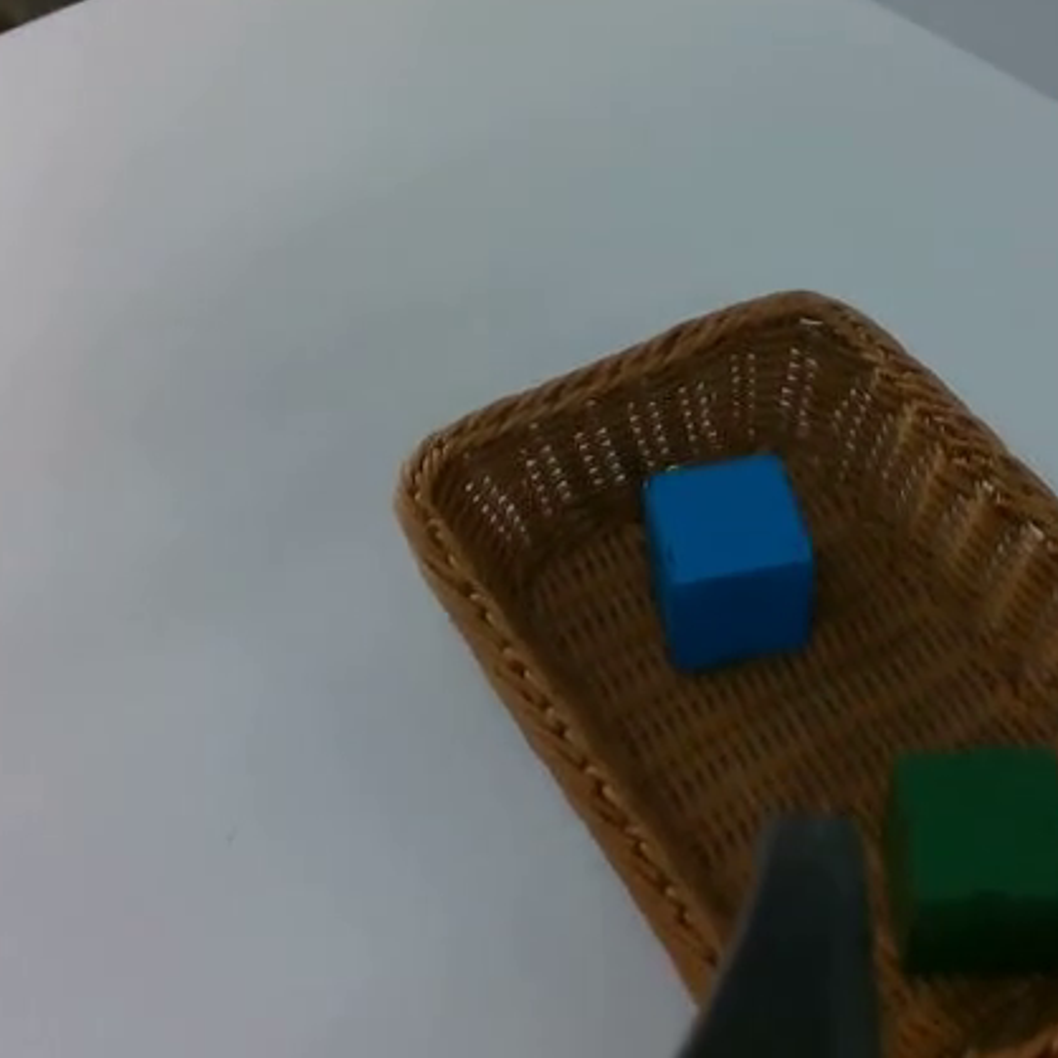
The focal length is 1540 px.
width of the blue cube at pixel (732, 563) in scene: 5 centimeters.
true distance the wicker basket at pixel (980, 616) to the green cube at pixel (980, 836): 12 centimeters.
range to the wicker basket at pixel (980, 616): 55 centimeters.
